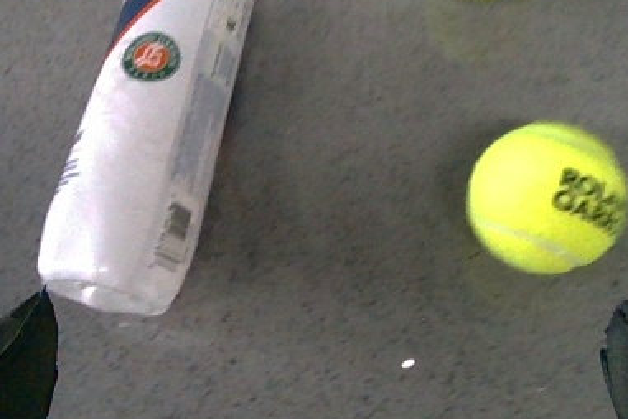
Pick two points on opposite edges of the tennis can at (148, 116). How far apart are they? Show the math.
Real size ≈ 7.2 cm
Edges: (89, 97), (222, 141)
Size in the image = sqrt((222 - 89)^2 + (141 - 97)^2) = 140 px
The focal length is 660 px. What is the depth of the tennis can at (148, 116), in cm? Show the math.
Distance from the camera = focal length * real size / size in the image = 660 * 7.2 / 140 = 33.9 cm
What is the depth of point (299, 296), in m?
0.335
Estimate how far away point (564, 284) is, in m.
0.312
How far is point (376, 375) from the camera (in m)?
0.310
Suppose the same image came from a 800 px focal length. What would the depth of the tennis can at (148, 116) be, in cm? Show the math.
Distance from the camera = focal length * real size / size in the image = 800 * 7.2 / 140 = 41.1 cm
